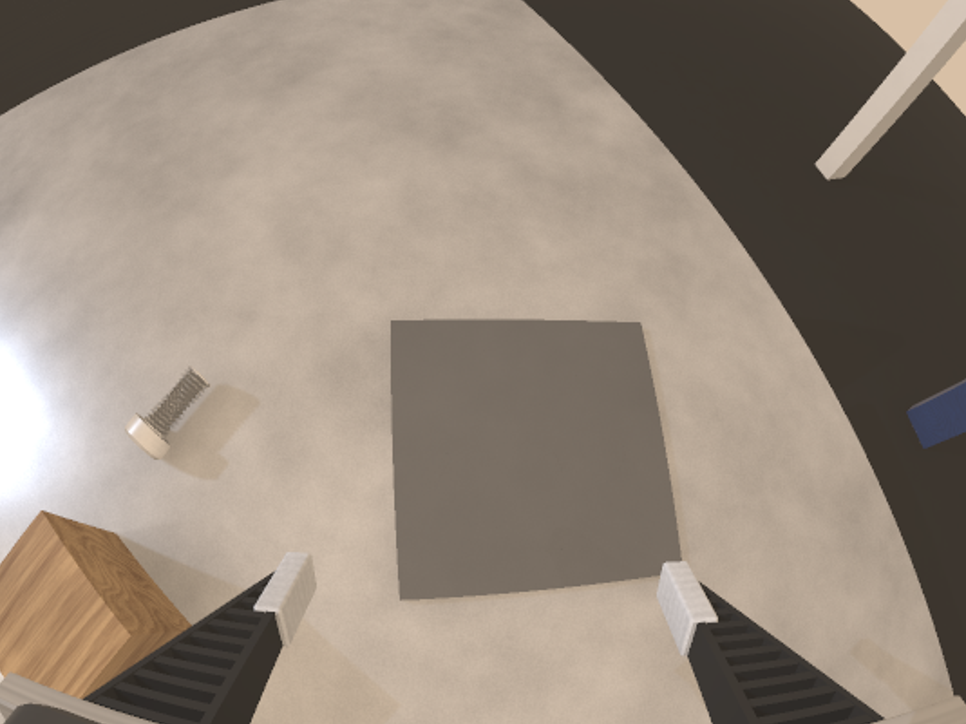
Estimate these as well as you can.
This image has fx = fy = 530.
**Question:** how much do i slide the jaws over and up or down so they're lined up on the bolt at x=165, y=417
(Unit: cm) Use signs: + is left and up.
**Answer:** +11.8, +0.9

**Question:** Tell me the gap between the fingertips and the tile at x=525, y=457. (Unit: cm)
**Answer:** 9.6

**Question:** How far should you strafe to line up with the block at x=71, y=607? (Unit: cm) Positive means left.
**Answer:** +11.7

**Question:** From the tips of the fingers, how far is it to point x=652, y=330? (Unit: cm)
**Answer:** 16.0

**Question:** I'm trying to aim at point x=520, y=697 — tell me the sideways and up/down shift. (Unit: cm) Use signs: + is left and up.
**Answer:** -1.1, -8.4

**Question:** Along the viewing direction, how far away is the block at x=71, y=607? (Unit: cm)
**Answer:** 11.2

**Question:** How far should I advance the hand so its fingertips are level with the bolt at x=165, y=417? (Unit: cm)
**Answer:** 7.5

